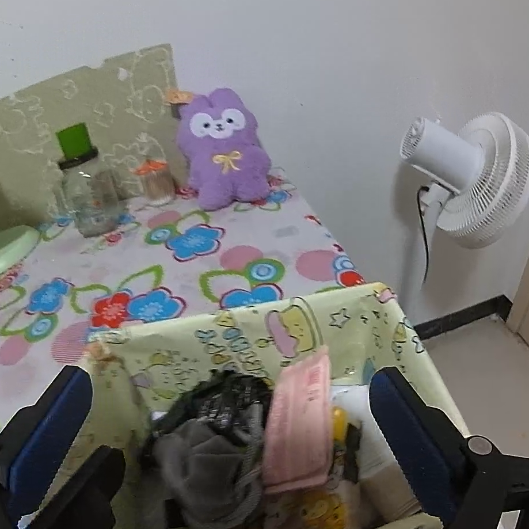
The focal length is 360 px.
A person stands across from the camera looking straight at it. To that person, is the white floor fan seen at (480, 171) on the right or left side of the purple plush bunny seen at (218, 132)?
Options: right | left
Answer: left
Suppose an object were set at the exact midpoint of the purple plush bunny seen at (218, 132) and the white floor fan seen at (480, 171). Would it show up left of the purple plush bunny seen at (218, 132) in the image?
Options: no | yes
Answer: no
